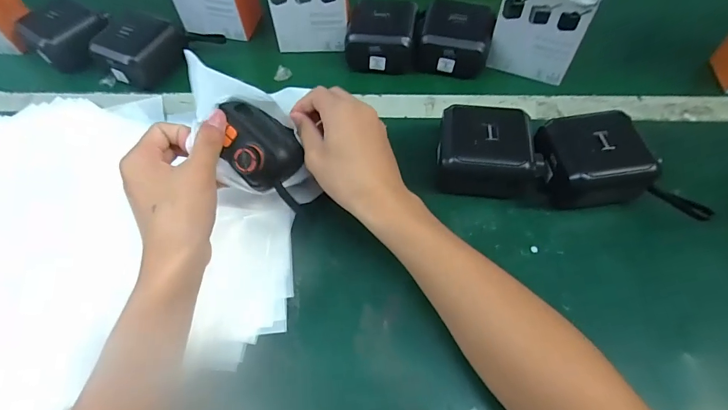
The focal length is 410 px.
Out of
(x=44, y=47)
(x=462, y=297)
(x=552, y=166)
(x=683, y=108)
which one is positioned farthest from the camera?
(x=44, y=47)

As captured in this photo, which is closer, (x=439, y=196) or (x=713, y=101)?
(x=439, y=196)

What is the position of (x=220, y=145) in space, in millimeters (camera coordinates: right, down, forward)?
(-128, -53, 361)

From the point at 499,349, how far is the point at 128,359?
0.27 metres

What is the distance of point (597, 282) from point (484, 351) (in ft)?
0.49

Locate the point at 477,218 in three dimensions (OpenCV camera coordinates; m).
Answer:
(0.116, 0.014, 0.419)

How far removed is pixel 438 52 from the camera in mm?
511

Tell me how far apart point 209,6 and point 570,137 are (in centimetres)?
48.5

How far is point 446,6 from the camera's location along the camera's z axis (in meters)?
0.53

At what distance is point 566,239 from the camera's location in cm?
40.2

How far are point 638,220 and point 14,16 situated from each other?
0.82 metres

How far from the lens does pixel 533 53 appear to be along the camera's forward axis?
502 mm

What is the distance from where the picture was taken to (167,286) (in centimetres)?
30.7

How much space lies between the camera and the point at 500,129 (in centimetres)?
40.8

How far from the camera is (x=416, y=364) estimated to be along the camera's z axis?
352mm

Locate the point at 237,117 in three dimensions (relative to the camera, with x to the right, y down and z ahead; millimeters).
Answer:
(-114, -78, 365)

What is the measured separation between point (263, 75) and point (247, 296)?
1.152ft

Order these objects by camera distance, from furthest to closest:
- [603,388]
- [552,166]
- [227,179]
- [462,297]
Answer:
[552,166], [227,179], [462,297], [603,388]

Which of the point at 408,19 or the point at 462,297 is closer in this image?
the point at 462,297

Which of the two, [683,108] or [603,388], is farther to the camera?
[683,108]

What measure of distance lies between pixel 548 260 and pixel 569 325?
0.11m

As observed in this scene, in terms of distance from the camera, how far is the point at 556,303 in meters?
0.38

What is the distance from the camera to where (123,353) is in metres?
0.29
